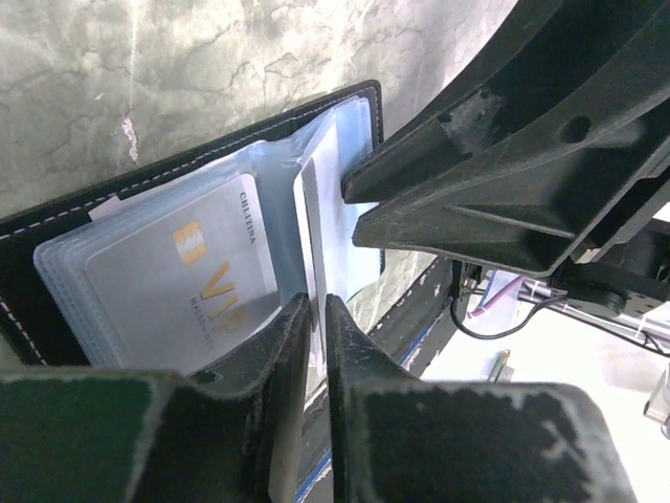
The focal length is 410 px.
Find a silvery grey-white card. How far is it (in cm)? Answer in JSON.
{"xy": [184, 287], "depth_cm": 11.6}
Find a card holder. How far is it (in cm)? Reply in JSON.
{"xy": [34, 325], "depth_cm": 9.4}
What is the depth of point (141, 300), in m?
0.106
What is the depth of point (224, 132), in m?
0.127
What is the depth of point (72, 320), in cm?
9.7
